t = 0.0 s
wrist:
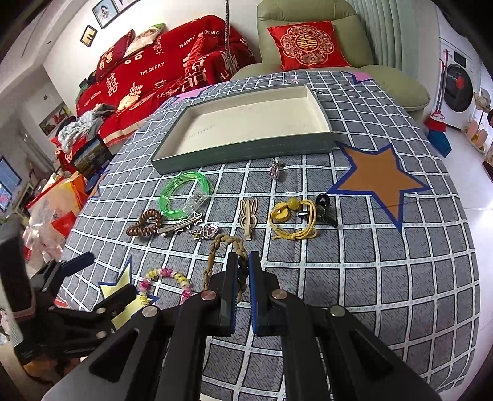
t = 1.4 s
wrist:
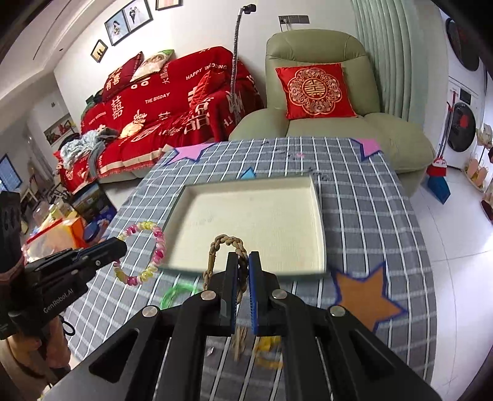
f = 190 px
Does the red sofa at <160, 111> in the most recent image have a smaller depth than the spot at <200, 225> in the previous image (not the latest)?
no
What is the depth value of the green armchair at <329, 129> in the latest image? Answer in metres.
0.753
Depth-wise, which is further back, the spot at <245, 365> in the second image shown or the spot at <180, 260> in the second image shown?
spot at <180, 260> in the second image shown
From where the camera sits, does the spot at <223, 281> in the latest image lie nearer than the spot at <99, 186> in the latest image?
yes
